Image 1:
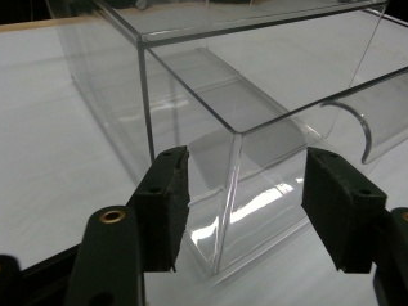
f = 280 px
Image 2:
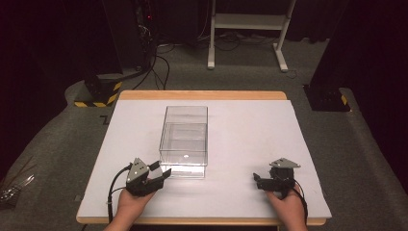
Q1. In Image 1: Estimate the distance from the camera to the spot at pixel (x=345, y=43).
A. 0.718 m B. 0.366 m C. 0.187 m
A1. C

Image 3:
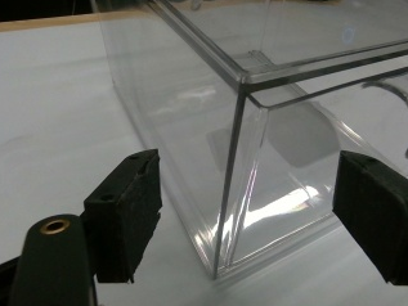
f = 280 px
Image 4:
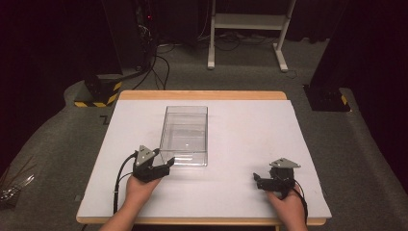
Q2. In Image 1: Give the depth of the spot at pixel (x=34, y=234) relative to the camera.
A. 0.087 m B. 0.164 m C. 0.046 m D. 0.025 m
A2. B

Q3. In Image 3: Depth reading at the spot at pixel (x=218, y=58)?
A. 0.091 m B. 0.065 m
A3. B

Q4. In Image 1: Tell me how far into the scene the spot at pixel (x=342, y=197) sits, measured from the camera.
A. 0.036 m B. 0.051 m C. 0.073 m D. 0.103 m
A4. C

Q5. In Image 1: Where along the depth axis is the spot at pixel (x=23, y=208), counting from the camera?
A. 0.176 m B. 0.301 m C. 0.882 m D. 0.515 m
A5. A

